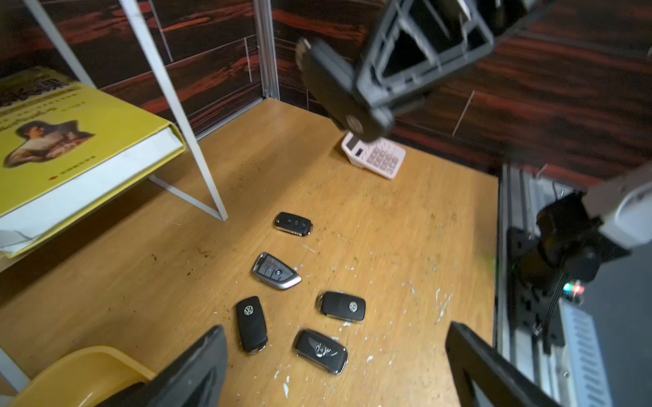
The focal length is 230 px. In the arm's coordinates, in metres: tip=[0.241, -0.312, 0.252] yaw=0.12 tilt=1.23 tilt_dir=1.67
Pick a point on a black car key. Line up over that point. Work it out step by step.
Black car key: pixel (252, 327)
Spot straight below the gripper: (321, 402)
Gap right in the picture ≈ -0.094 m
Gap up in the picture ≈ 0.071 m
Picture right, in the arm's axes = (cos(yaw), sin(yaw)) = (cos(0.12), sin(0.12)) = (0.993, 0.120)
Picture up, in the arm's axes = (-sin(yaw), cos(yaw)) = (-0.120, 0.993)
Move = gap right × picture right + gap up × picture up = -0.094 × (0.993, 0.120) + 0.071 × (-0.120, 0.993) = (-0.102, 0.059) m
Target = tip + move = (0.241, -0.312) + (-0.102, 0.059) = (0.139, -0.253) m
Distance to move = √((-0.102)² + 0.059²) = 0.118 m
Lined up before the move (within 0.02 m)? 0.118 ≥ 0.02, so no
